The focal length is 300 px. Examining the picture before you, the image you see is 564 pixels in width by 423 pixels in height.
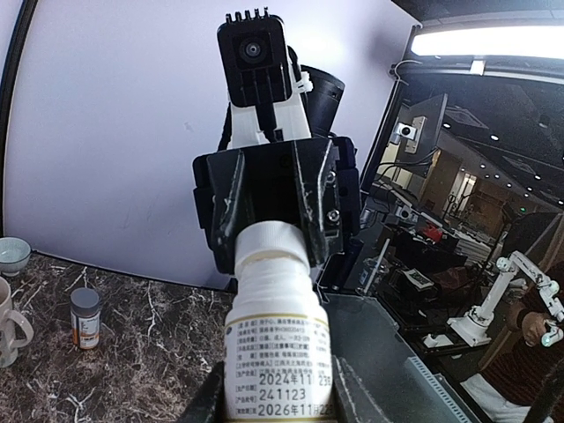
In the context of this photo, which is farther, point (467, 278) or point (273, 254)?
point (467, 278)

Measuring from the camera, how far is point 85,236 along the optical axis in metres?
0.706

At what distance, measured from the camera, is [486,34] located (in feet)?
1.327

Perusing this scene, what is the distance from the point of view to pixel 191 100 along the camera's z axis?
0.664 meters

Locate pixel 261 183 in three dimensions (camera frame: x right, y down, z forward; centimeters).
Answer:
(-0.8, -1.7, 17.7)

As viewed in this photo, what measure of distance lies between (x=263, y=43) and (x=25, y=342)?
0.492 meters

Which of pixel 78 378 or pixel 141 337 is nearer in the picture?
pixel 78 378

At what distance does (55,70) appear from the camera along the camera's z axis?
541 mm

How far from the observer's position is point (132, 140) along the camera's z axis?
660 millimetres

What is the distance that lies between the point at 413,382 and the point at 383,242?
0.501 m

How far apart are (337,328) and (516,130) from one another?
434.4 centimetres

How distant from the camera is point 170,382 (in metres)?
0.457

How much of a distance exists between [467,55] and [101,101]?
82.1cm

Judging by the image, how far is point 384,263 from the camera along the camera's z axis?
1.038 metres

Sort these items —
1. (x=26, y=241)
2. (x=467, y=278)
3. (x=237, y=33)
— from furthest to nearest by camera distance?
(x=467, y=278) → (x=26, y=241) → (x=237, y=33)

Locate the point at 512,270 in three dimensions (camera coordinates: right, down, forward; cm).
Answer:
(82.5, 19.9, 81.3)

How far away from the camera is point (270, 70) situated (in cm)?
15.0
